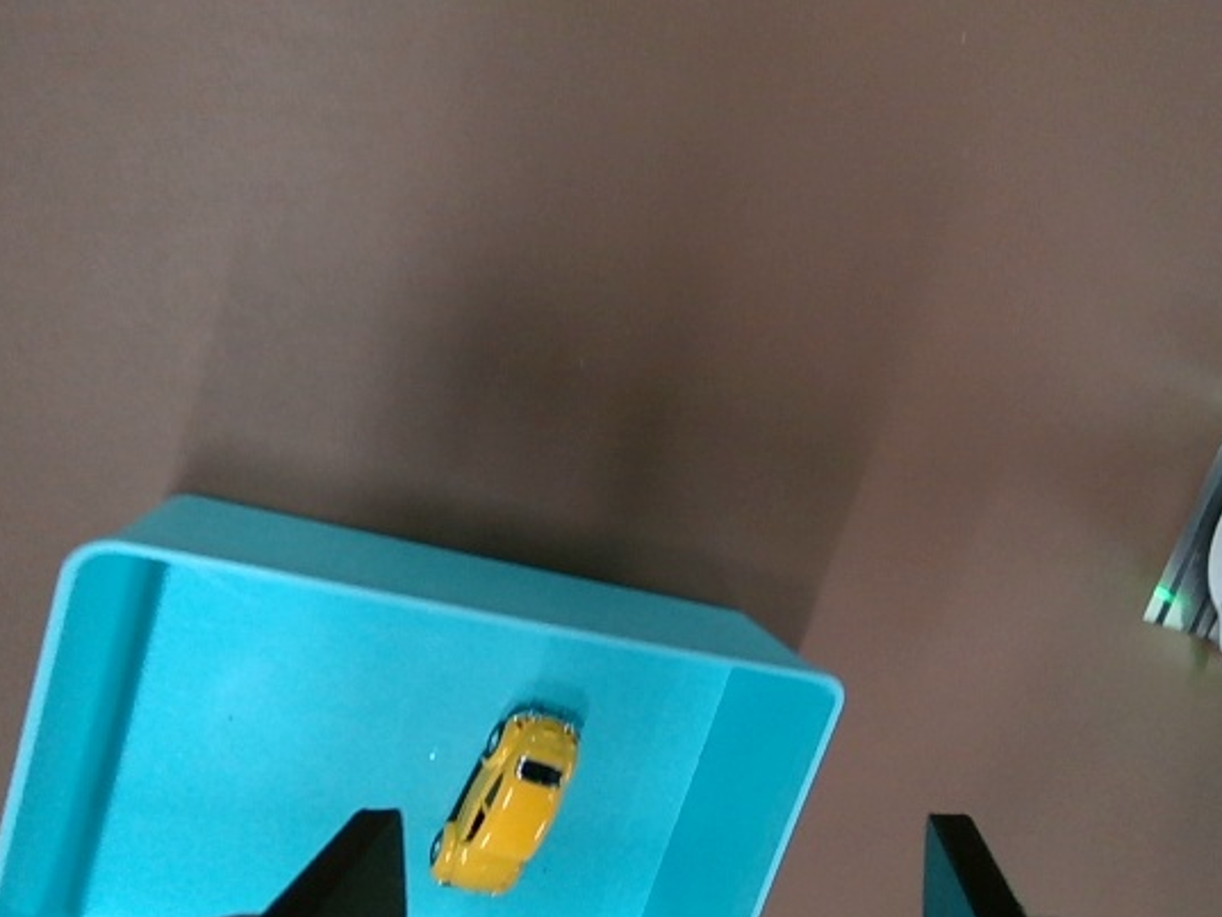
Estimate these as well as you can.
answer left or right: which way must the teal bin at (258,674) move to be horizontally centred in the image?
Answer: Right
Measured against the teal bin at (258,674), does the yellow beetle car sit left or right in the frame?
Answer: Right
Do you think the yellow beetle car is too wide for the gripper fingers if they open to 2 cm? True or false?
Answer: True
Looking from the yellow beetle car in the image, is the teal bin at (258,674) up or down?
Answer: Up
